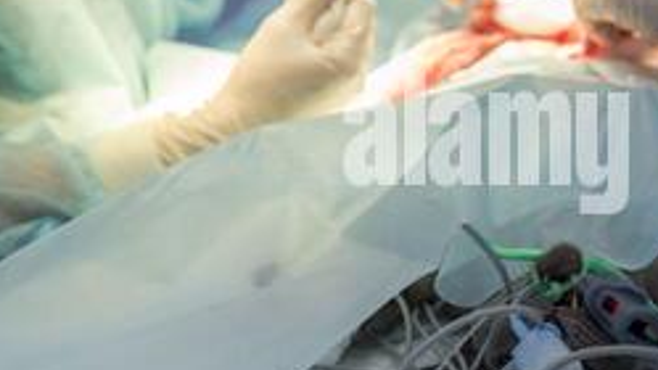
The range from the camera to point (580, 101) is 1062 millimeters.
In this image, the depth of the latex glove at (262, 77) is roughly 1201 millimeters.
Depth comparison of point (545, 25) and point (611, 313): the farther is point (545, 25).
